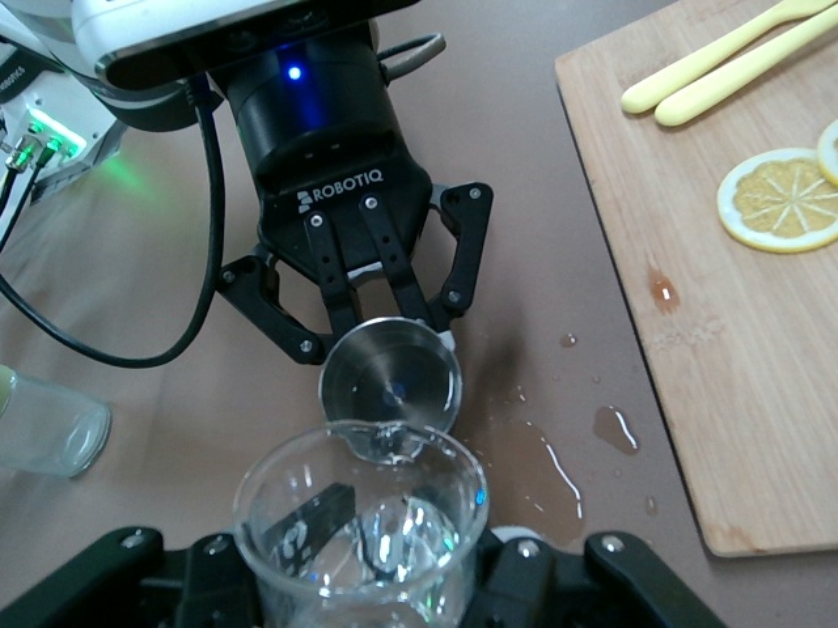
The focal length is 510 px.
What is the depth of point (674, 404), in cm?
22.5
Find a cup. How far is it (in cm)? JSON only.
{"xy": [354, 542], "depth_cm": 12.9}
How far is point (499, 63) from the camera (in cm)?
42.5
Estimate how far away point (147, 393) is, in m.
0.445
